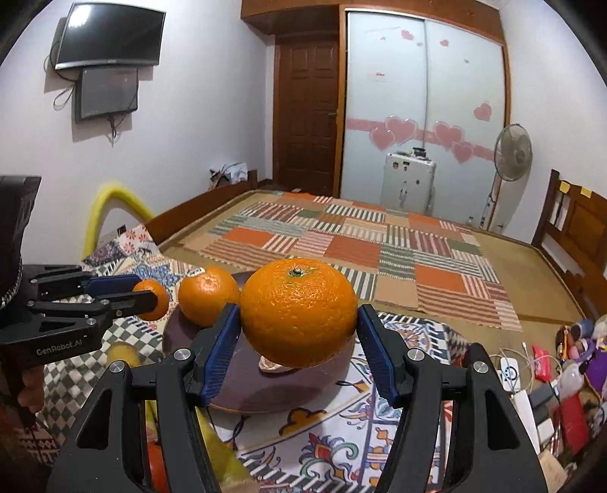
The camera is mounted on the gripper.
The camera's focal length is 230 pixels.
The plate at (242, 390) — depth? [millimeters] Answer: 170
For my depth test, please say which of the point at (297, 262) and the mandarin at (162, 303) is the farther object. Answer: mandarin at (162, 303)
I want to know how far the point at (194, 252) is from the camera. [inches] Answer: 29.9
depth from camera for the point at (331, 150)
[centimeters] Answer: 246.4
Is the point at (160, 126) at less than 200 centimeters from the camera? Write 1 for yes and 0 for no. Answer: 1
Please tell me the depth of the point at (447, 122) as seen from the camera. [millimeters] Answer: 1424
